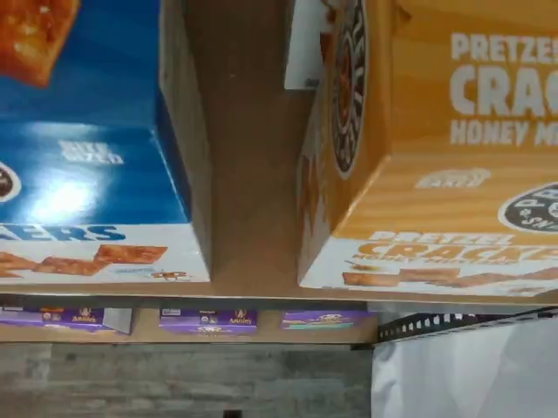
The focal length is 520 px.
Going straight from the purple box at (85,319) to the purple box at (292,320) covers 301 mm.
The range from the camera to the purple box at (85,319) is 736 mm.
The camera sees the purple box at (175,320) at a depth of 742 mm.
